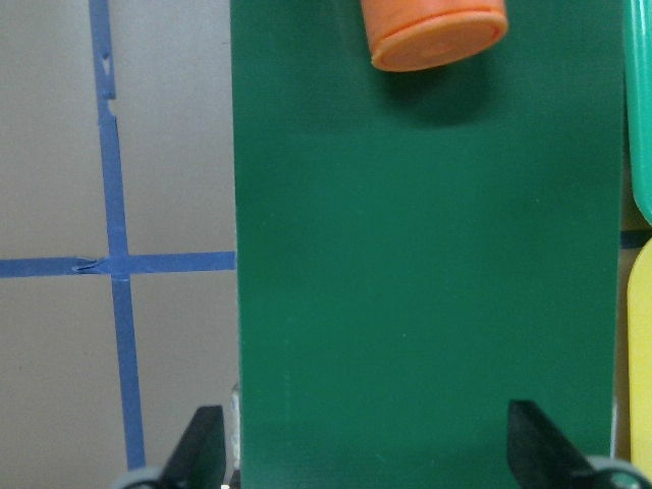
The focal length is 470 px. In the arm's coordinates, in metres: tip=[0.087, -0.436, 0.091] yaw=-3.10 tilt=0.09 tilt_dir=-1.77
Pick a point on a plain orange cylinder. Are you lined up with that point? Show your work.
Plain orange cylinder: pixel (413, 35)
Going straight down, the gripper lands at: (356, 389)
Gap right in the image: about 0.017 m
Gap up in the image: about 0.123 m
Image right, in the arm's axes = (cos(yaw), sin(yaw)) = (cos(-3.10), sin(-3.10)) = (-0.999, -0.042)
Image up, in the arm's axes = (-sin(yaw), cos(yaw)) = (0.042, -0.999)
Move = gap right * image right + gap up * image up = 0.017 * (-0.999, -0.042) + 0.123 * (0.042, -0.999) = (-0.012, -0.124) m
Target = tip + move = (0.087, -0.436) + (-0.012, -0.124) = (0.075, -0.560) m
Length of the move = sqrt((-0.012)^2 + (-0.124)^2) = 0.125 m
Lined up (within 0.02 m)? 0.125 >= 0.02, so no
